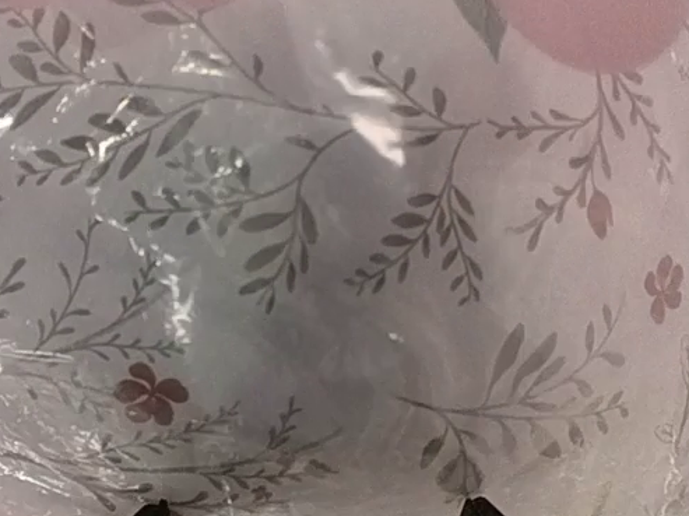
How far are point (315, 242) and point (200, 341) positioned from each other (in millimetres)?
30

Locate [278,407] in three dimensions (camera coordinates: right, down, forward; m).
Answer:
(-0.013, 0.031, 0.094)

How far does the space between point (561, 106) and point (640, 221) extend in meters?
0.04

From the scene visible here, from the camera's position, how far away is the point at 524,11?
0.09 m

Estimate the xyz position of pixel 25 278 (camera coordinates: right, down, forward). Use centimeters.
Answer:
(-6.5, 0.4, 8.2)

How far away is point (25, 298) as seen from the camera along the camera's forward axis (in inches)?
3.24

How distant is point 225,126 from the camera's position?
86mm

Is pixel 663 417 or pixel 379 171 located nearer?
pixel 379 171

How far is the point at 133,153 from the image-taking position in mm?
84

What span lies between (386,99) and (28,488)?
11.9cm

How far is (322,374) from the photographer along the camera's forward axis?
9.4cm

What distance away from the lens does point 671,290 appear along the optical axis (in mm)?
109

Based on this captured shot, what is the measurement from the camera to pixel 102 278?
85 millimetres

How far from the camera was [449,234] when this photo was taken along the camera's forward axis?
96 millimetres

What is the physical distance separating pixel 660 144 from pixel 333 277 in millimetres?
92

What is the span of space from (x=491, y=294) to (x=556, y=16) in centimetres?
6.8

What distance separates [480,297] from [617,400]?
0.177ft

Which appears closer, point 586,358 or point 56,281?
point 56,281

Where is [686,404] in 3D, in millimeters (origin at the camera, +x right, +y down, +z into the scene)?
(106, 43, 115)

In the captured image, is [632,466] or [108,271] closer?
[108,271]

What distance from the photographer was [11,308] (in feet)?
0.27
